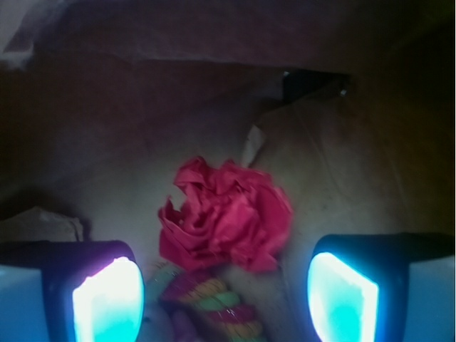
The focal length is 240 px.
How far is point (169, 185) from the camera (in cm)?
13.9
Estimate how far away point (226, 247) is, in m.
0.10
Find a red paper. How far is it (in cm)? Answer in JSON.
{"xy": [233, 219], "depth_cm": 9.4}
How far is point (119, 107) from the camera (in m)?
0.12
